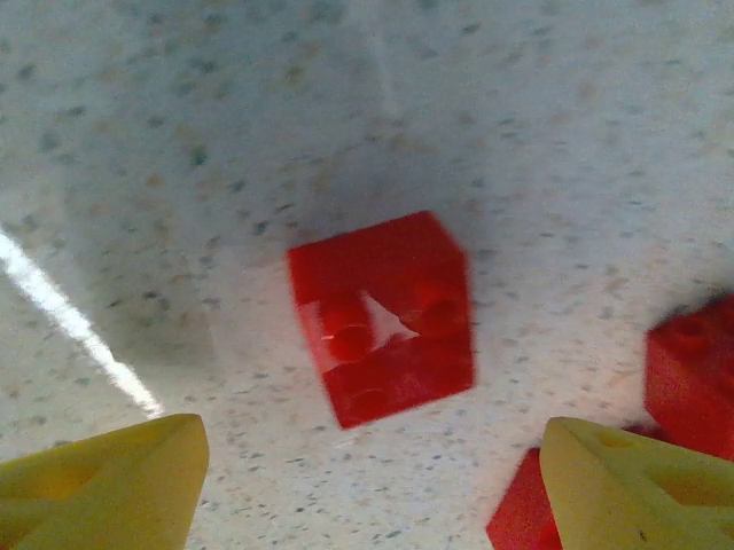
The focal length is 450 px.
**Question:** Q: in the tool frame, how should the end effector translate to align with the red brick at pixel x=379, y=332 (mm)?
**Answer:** right: 1 mm, up: 28 mm

